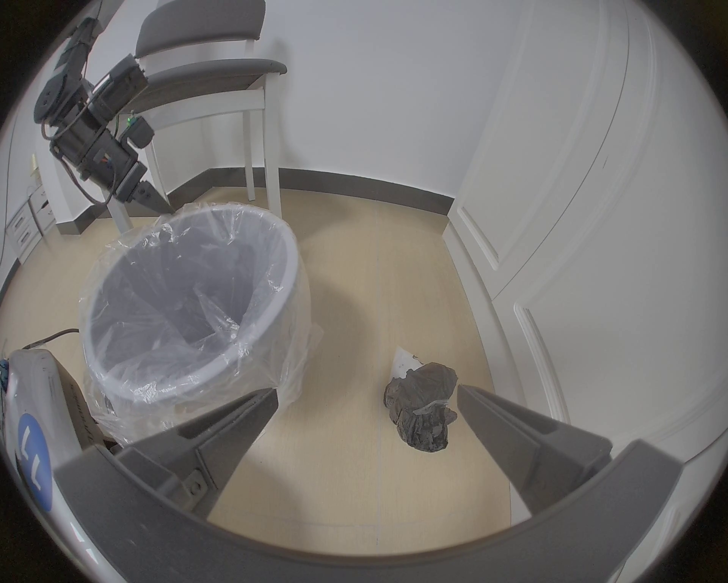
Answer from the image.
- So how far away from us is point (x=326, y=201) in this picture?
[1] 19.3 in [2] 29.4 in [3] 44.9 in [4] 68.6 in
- 2
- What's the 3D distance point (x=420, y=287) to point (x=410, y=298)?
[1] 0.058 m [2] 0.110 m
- 1
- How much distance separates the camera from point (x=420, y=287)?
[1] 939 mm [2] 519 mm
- 2
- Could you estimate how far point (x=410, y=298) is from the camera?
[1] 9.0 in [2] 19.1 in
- 2
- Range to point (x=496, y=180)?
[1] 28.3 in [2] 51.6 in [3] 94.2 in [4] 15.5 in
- 4
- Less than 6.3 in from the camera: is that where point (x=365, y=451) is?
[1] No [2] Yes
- 1
